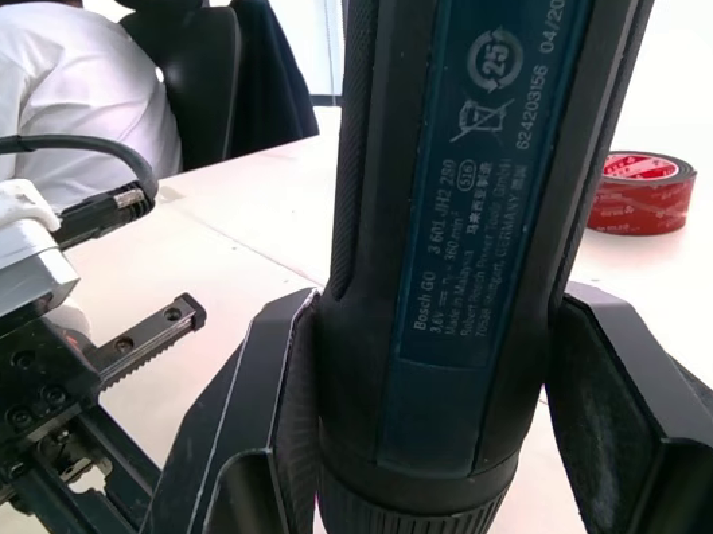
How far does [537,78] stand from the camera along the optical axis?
0.059 metres

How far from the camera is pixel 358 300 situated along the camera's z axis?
73 millimetres

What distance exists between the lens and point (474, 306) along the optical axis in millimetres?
69

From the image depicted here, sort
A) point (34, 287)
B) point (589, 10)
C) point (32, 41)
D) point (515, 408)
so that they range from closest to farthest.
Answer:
point (589, 10), point (515, 408), point (34, 287), point (32, 41)

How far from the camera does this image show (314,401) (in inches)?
3.32

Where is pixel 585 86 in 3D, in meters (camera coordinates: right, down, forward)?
(0.026, -0.021, 0.060)

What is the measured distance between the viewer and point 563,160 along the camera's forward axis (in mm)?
62

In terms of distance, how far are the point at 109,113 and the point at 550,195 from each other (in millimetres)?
963

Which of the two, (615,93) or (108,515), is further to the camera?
(108,515)

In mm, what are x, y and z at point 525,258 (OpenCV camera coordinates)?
(21, -1, 66)

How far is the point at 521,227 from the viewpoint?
6.4 cm

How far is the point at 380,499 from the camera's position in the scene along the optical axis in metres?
0.085

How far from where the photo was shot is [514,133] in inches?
2.38

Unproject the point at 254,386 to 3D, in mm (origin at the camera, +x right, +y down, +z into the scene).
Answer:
(-13, 15, 65)

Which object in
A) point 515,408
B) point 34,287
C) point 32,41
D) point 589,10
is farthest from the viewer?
point 32,41

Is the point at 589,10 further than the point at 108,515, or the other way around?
the point at 108,515

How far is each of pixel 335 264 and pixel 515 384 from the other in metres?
0.032

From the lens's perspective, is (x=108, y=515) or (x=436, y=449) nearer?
(x=436, y=449)

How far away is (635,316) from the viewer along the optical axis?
7.2cm

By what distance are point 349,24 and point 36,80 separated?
3.203 ft

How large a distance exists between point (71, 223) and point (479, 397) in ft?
0.329
